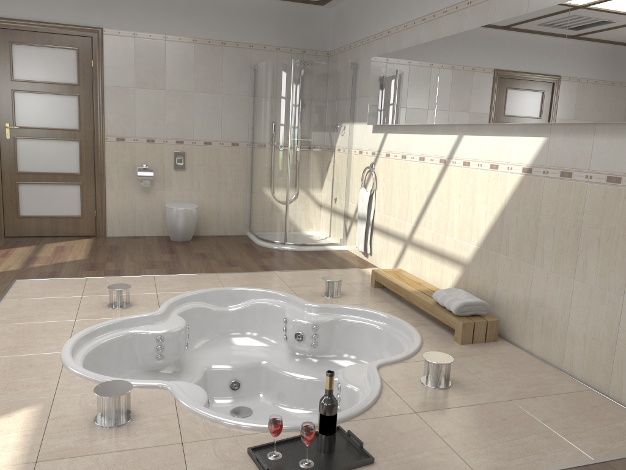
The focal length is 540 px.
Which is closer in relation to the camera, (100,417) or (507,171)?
(100,417)

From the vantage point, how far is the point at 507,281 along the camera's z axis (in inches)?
131

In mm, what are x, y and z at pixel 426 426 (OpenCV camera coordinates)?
(474, 801, 2265)

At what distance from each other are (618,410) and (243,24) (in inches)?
199

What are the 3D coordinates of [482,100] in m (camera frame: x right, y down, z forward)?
(1.06, -0.85, 3.40)

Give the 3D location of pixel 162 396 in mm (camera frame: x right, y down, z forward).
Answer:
(-666, 718, 2406)

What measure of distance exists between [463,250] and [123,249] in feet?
10.7

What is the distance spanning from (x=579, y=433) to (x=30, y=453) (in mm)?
2156

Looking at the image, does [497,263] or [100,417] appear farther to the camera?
[497,263]

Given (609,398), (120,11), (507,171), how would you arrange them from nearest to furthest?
(609,398) < (507,171) < (120,11)

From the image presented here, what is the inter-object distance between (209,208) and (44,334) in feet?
10.5

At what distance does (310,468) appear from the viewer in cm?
193

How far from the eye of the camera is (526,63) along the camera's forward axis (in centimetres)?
302

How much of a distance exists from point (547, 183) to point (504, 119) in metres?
0.48

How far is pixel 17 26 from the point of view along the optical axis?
205 inches

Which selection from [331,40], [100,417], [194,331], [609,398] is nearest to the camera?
[100,417]

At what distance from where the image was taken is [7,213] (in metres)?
5.50

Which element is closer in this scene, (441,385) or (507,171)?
(441,385)

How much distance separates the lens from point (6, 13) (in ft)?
17.0

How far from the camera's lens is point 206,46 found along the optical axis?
5797mm

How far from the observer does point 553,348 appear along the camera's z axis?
297 cm

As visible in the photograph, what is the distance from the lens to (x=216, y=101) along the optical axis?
5.93 meters

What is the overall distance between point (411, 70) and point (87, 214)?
144 inches
